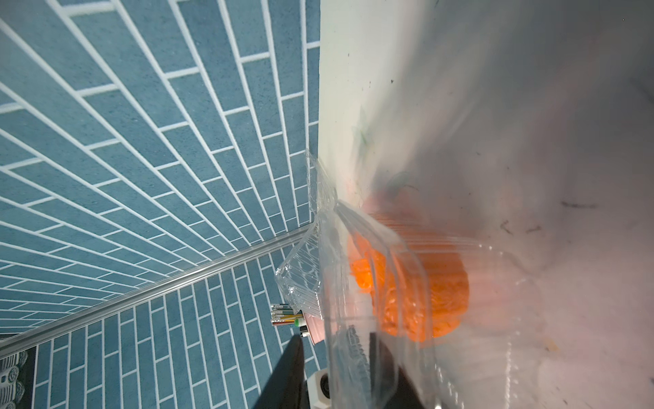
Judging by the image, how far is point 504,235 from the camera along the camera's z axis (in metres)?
0.113

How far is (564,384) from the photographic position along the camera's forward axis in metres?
0.107

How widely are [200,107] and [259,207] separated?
29.4cm

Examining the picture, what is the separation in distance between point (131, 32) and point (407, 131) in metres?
0.260

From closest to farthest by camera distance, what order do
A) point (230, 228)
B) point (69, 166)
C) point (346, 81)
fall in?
point (346, 81) < point (69, 166) < point (230, 228)

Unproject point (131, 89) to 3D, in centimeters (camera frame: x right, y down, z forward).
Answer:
(-21.3, -12.2, 24.7)

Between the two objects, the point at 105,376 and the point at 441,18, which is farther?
the point at 105,376

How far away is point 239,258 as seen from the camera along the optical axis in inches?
28.66

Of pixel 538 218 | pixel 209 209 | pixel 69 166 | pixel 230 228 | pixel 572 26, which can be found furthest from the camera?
pixel 230 228

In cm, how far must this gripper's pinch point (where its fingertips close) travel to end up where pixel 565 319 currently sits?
10.0

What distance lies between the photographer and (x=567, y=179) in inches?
3.24

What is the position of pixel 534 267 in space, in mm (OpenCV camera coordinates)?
(92, 23, 103)

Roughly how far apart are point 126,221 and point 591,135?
57.0 cm

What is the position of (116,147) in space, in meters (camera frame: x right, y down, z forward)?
(-0.273, -0.077, 0.293)

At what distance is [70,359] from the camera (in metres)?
0.625

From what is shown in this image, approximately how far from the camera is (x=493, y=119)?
0.101m

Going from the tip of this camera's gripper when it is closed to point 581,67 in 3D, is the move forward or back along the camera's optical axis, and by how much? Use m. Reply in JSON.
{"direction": "back", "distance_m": 0.025}

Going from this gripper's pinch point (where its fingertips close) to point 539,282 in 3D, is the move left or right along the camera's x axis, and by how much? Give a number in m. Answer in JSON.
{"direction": "right", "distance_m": 0.094}

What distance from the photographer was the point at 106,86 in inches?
9.26

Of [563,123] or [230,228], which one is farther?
[230,228]

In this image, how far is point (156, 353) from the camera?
0.639m

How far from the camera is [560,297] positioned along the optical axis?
0.097 m

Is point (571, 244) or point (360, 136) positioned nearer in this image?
point (571, 244)

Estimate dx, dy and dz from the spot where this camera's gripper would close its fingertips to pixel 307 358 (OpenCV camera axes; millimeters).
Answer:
(-62, 335, 552)

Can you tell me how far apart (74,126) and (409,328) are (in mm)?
379

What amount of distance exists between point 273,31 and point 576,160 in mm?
287

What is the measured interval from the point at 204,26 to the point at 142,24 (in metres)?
0.051
